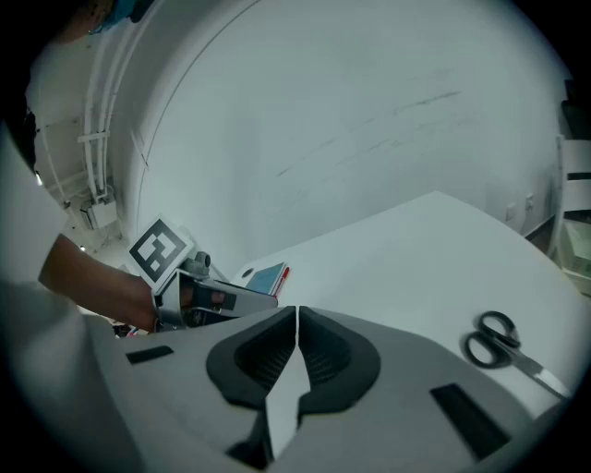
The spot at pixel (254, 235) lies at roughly thirty-six inches from the camera.
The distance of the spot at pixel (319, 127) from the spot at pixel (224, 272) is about fifty-five inches.
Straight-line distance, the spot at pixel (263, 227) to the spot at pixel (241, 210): seven inches.
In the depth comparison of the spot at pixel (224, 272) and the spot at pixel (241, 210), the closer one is the spot at pixel (241, 210).
